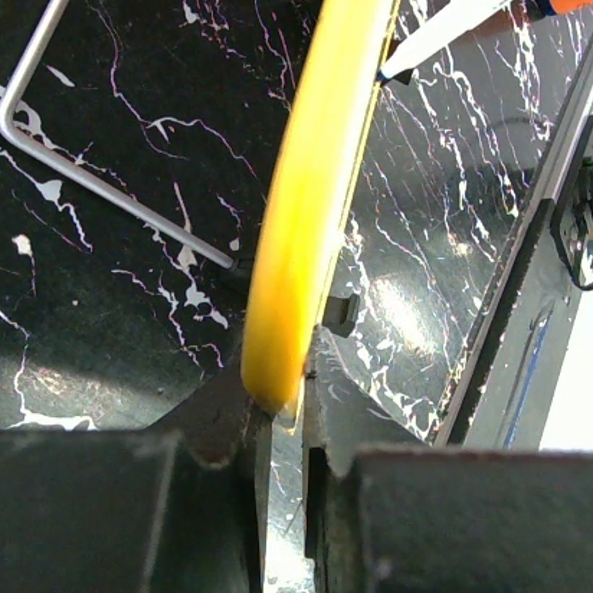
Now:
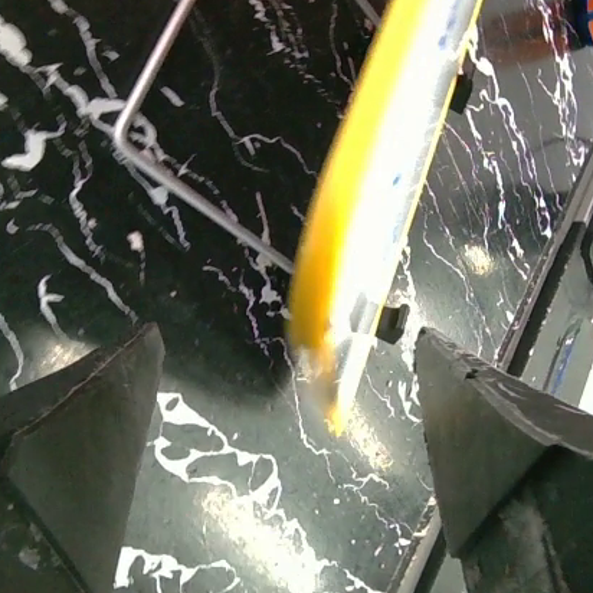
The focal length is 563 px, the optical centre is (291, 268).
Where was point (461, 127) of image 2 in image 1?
[413, 103]
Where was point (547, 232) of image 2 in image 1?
[514, 211]
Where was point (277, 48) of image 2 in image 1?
[190, 19]
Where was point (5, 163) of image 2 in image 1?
out of view
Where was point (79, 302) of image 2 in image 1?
out of view
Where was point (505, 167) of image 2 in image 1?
[465, 145]
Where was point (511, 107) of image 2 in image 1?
[468, 80]
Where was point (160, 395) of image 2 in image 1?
[62, 420]
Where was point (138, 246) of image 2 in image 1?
[26, 251]
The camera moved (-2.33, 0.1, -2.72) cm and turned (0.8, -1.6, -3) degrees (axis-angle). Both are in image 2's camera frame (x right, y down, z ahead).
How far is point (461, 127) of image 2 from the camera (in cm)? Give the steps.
Same point in image 1: (413, 103)
Lens distortion: small
With the camera's turn undone = (413, 103) rotated by (-0.8, 1.6, 3) degrees = (437, 117)
Disparity in x = 437 − 461 = -24 px
Pixels from centre = 437 − 291 = 146 px
Depth = (focal length × move right − pixels from centre × move ahead) ÷ disparity = (563 × (-2.33) − 146 × (-2.72)) ÷ (-24) = (-1311.79 − (-397.12)) ÷ (-24) = -914.67 ÷ (-24) = 38.1 cm
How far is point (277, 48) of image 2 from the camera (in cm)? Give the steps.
Same point in image 1: (190, 19)
Lens distortion: small
With the camera's turn undone = (190, 19) rotated by (-0.8, 1.6, 3) degrees = (220, 25)
Disparity in x = 220 − 277 = -57 px
Pixels from centre = 220 − 291 = -71 px
Depth = (focal length × move right − pixels from centre × move ahead) ÷ disparity = (563 × (-2.33) − (-71) × (-2.72)) ÷ (-57) = (-1311.79 − 193.12) ÷ (-57) = -1504.91 ÷ (-57) = 26.4 cm
